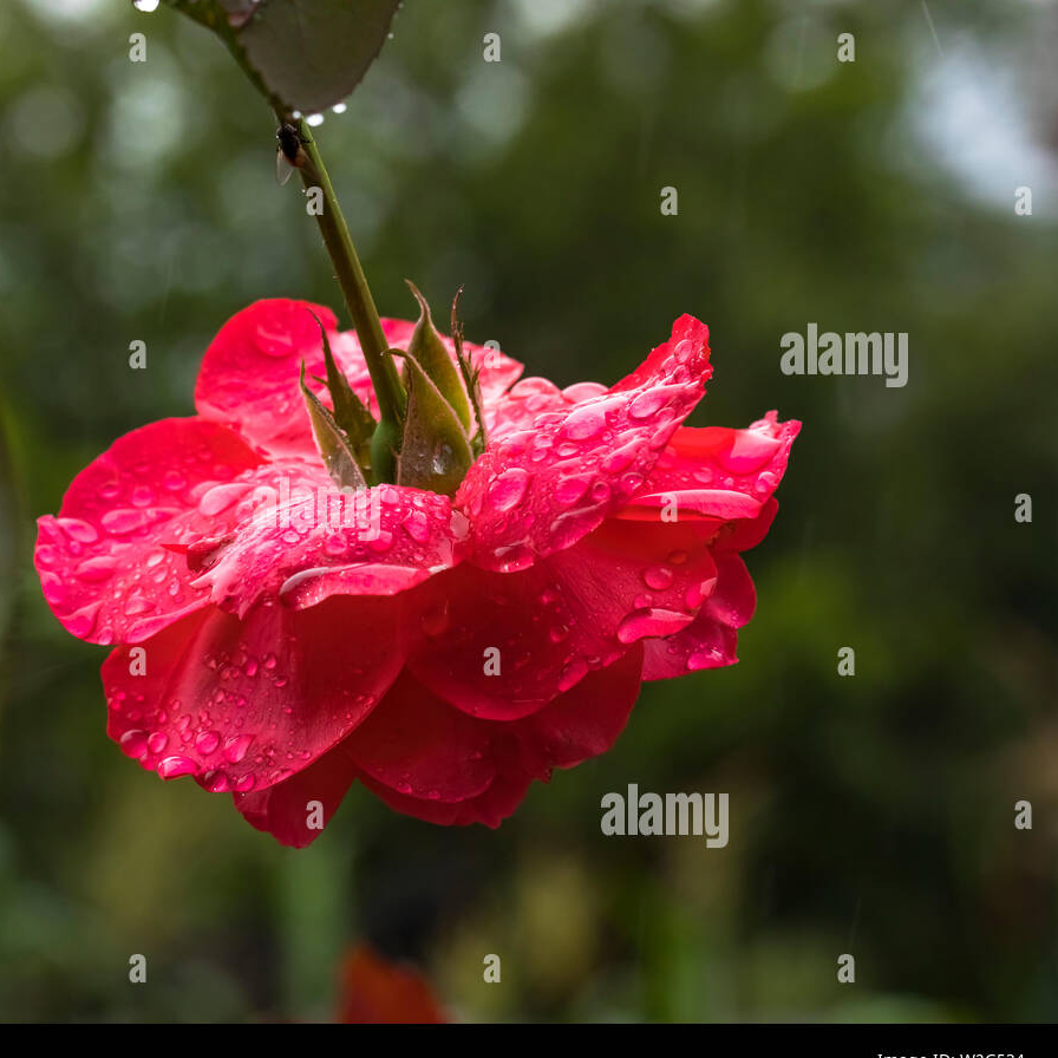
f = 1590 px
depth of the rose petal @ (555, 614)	18.4 cm
